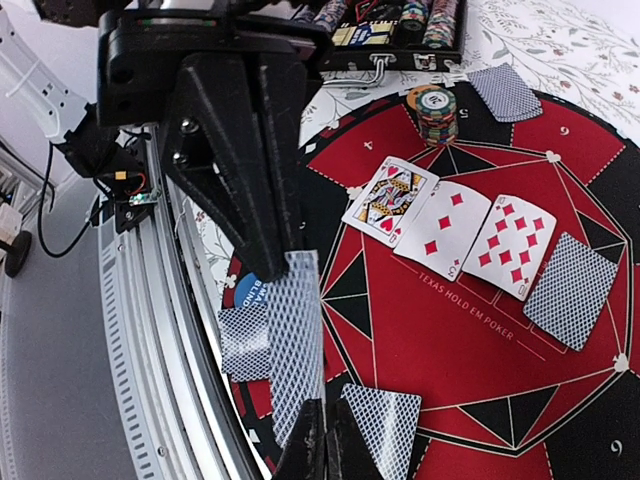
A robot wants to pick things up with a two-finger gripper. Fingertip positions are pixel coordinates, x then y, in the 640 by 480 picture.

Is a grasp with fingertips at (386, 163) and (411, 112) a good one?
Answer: No

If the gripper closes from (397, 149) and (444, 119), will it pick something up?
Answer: No

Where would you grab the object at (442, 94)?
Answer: [[408, 124], [466, 121]]

